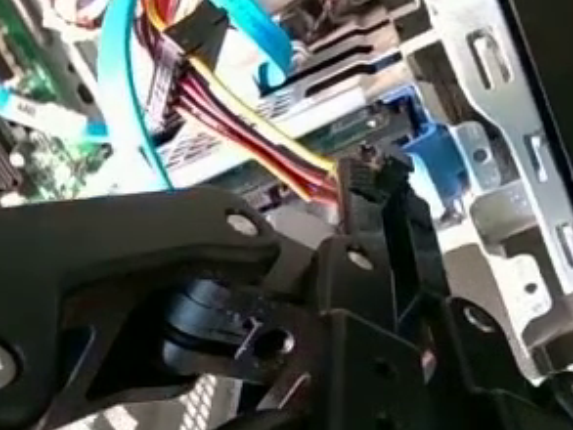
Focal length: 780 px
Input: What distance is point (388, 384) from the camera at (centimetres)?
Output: Approx. 9 cm
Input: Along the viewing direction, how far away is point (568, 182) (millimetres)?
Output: Approx. 161 mm
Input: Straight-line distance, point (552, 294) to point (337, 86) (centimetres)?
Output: Approx. 7 cm
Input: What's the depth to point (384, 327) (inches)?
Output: Approx. 4 in
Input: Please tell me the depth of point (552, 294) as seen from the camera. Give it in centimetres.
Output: Approx. 18 cm
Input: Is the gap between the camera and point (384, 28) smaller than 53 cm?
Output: Yes
